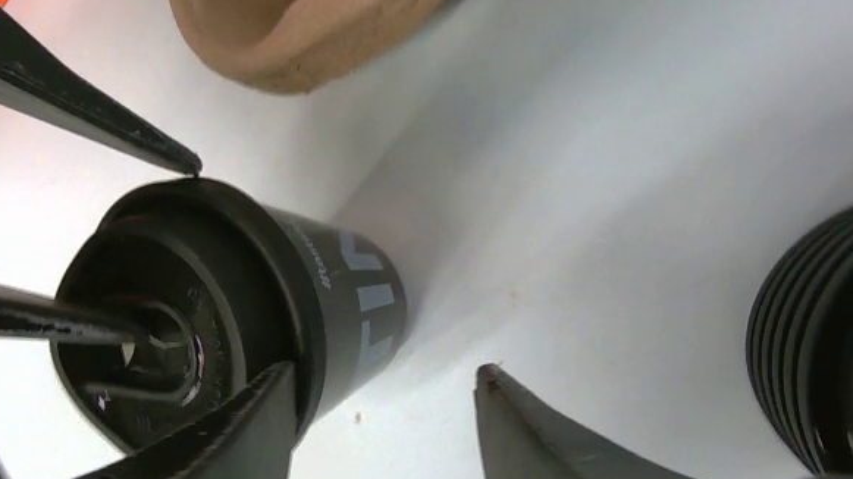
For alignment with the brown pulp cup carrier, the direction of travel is left.
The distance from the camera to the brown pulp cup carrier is 17.9 cm.
